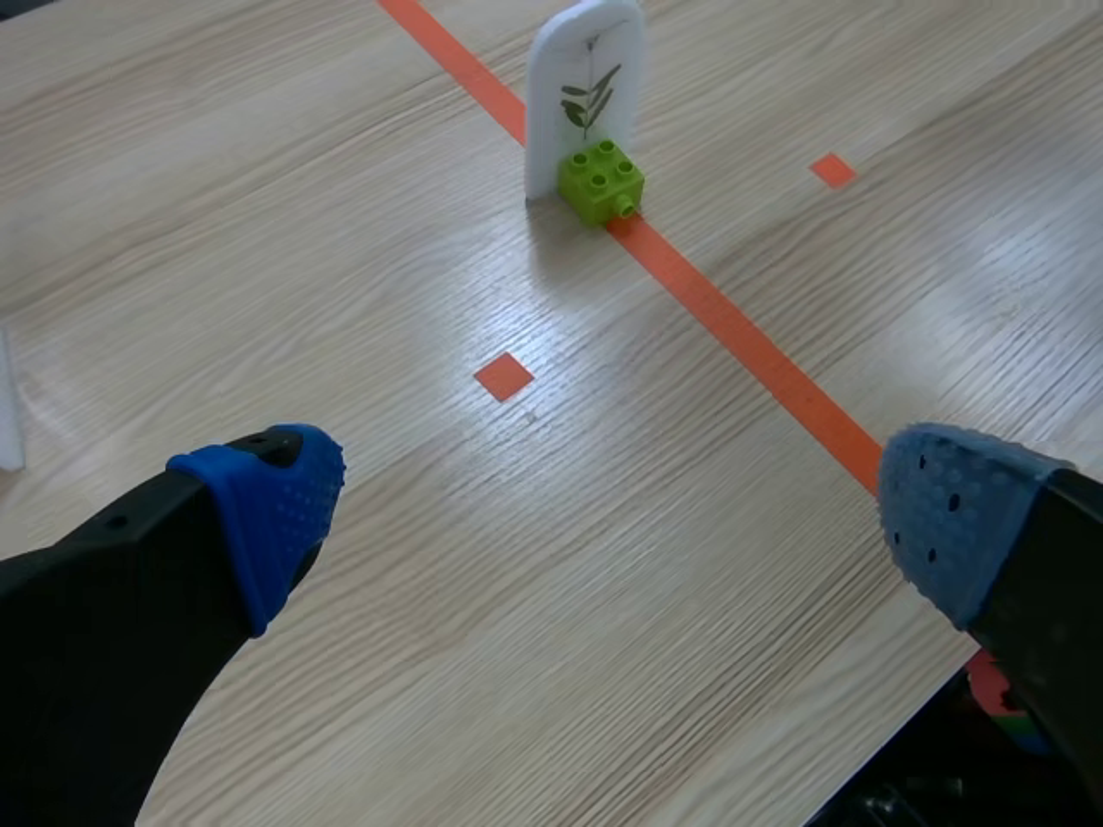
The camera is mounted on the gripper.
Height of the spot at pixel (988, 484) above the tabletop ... 19 centimetres.
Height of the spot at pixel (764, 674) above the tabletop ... 0 centimetres.
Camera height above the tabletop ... 27 centimetres.
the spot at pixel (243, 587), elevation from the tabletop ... 18 centimetres.
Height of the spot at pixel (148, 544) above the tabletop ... 20 centimetres.
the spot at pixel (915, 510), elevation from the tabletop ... 17 centimetres.
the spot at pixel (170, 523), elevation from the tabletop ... 20 centimetres.
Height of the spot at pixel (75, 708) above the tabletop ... 20 centimetres.
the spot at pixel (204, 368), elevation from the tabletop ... 0 centimetres.
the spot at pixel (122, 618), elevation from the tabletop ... 20 centimetres.
